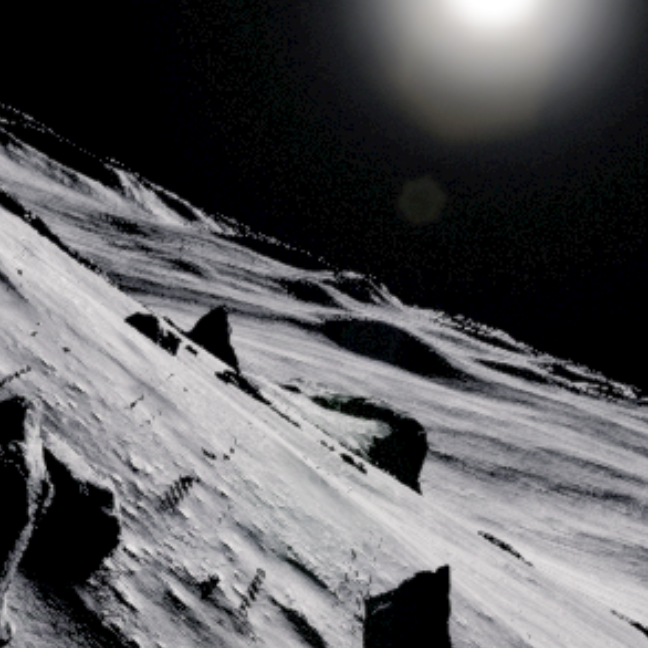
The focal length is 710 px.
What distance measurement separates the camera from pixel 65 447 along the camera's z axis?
386cm

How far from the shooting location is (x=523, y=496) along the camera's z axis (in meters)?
69.4

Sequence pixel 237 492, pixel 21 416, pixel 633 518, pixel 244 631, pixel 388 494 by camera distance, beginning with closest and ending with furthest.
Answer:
pixel 21 416
pixel 244 631
pixel 237 492
pixel 388 494
pixel 633 518

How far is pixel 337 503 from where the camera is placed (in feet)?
27.4

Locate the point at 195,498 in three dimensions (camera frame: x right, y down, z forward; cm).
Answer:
(-87, 122, 531)

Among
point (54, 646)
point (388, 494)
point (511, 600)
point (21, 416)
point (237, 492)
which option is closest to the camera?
point (21, 416)

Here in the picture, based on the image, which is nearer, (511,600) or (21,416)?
(21,416)

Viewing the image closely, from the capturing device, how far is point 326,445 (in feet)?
69.4

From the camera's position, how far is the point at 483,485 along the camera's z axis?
6898 centimetres

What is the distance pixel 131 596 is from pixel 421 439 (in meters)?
55.1

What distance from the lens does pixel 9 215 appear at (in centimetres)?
1967

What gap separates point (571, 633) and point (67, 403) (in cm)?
1224

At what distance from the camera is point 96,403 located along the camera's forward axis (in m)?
5.44

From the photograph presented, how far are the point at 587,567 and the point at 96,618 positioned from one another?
168ft

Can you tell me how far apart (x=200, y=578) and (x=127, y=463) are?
3.34 ft

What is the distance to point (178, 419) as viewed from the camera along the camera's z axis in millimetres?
6809

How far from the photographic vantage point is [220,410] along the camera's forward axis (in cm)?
849

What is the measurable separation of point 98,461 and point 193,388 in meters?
3.93

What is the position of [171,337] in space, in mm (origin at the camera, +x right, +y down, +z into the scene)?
(-3285, 235, 16311)

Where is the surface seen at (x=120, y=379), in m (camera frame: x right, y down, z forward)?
(-1.73, 0.45, 6.47)

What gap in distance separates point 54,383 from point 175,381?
2.97m

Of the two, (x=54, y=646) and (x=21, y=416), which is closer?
(x=21, y=416)

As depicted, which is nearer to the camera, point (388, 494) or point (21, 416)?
point (21, 416)
